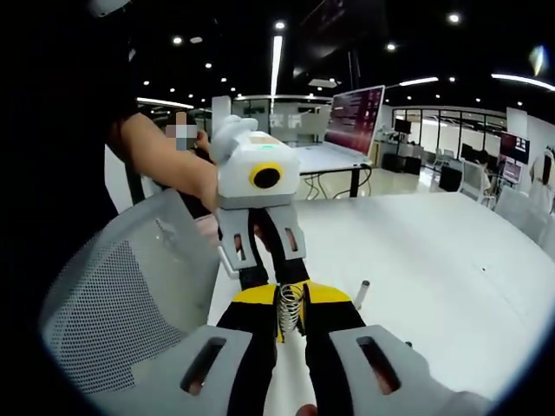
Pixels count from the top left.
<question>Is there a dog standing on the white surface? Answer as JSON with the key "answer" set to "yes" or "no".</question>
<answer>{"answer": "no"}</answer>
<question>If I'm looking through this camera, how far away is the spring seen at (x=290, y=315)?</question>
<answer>11 cm.</answer>
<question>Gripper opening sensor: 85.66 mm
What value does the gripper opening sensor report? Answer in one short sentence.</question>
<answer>The gripper opening sensor reports 85.66 mm.</answer>
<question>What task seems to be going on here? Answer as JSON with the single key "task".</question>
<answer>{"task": "handling a small metal spring with a gripper over a white table"}</answer>
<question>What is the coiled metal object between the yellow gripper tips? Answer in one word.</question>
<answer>Spring</answer>
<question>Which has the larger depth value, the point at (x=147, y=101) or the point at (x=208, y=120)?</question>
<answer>The point at (x=208, y=120).</answer>
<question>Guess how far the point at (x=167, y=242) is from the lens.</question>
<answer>24 cm.</answer>
